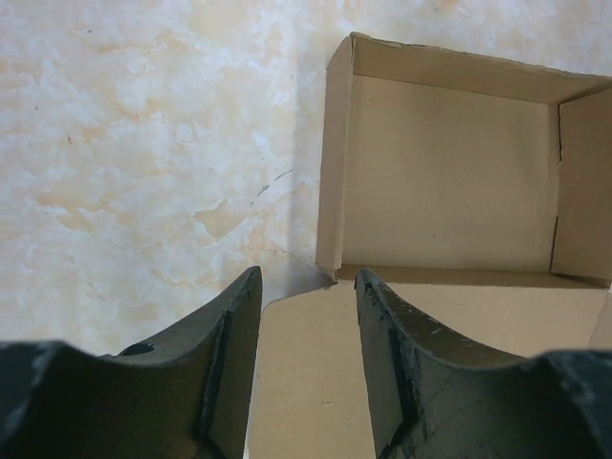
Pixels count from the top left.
the tray located at (449, 172) sideways correction:
right by 13.3 centimeters
the tray located at (449, 172) forward separation from the gripper tips along the gripper's pointing direction:
19.7 centimeters
